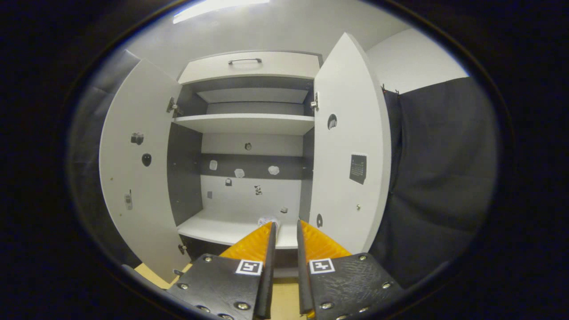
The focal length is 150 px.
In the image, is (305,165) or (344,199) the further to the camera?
(305,165)

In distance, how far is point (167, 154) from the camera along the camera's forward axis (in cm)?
36.7

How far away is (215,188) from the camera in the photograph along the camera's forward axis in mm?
651

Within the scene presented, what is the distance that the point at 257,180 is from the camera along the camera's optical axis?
0.67m

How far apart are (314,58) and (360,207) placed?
1.861 ft

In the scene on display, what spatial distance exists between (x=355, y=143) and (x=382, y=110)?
0.07m

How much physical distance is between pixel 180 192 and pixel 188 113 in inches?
14.41

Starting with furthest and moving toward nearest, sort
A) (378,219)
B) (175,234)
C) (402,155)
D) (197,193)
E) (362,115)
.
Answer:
(402,155) → (197,193) → (175,234) → (362,115) → (378,219)

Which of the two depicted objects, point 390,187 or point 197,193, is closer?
point 197,193

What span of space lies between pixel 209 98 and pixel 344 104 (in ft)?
2.07

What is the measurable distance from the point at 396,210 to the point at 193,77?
142.0 centimetres

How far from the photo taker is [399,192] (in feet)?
2.51

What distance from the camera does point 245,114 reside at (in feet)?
1.35

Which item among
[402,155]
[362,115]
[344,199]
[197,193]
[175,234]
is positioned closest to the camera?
[362,115]

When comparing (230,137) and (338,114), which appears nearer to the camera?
(338,114)

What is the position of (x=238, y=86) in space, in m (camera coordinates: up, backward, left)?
(0.345, -0.470, 0.186)

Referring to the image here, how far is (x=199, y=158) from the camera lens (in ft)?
2.06

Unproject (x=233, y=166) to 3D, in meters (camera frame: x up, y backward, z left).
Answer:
(-0.014, -0.660, 0.256)

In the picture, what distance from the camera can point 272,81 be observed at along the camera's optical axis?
439mm

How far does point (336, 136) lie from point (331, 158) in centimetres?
5.3

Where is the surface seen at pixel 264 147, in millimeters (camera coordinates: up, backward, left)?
(88, -674, 101)

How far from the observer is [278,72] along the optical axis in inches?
15.23

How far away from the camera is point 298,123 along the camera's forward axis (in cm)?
46.8
